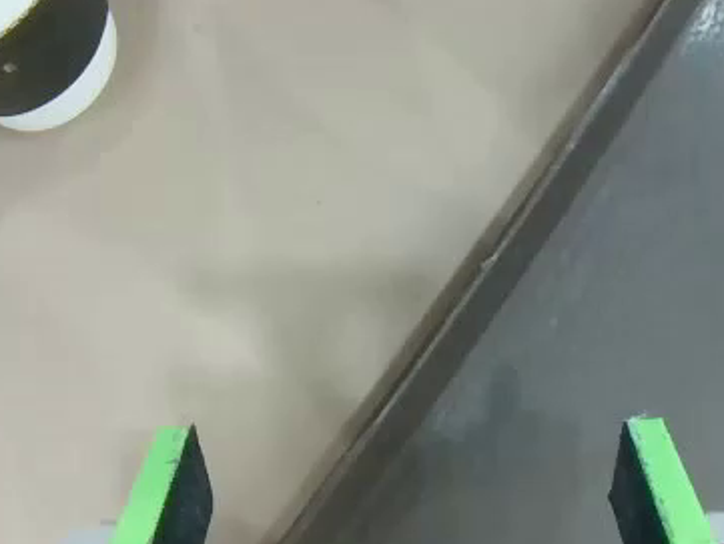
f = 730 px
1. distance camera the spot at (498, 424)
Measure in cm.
24.7 centimeters
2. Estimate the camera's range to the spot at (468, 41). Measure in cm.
26.1 centimeters
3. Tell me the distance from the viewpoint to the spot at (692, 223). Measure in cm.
26.0 centimeters
